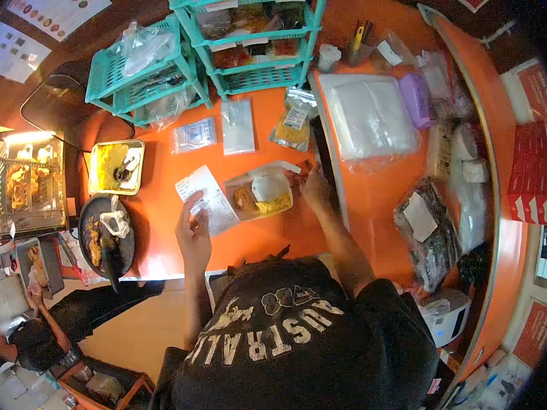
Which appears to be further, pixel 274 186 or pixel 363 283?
pixel 274 186

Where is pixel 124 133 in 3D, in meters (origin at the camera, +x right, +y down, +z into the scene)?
(-0.607, -0.306, 0.673)

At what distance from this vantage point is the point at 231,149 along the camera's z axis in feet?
2.216

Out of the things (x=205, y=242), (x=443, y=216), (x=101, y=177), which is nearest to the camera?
(x=205, y=242)

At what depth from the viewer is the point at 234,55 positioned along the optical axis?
1.667 feet

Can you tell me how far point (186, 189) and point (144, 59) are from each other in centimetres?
37.8

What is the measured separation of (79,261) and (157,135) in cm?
69.5

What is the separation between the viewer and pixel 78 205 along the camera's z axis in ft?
2.187

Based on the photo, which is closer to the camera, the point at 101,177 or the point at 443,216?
the point at 443,216

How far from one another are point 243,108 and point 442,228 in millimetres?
784

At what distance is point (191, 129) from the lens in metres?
0.667

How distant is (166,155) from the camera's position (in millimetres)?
669

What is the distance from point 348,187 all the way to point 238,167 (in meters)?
0.345

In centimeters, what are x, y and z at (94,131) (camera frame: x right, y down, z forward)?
(-79.1, -34.4, 63.7)

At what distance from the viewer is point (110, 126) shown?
65.7cm

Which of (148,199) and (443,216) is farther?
(148,199)

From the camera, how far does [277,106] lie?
2.203ft

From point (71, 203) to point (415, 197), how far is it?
128.6 centimetres

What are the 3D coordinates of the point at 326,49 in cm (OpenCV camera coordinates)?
(17.4, -46.8, 48.8)

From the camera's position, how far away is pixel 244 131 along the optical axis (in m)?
0.676

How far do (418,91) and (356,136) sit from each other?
339 mm

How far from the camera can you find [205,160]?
66.4 cm

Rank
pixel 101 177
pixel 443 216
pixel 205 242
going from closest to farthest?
pixel 205 242
pixel 443 216
pixel 101 177
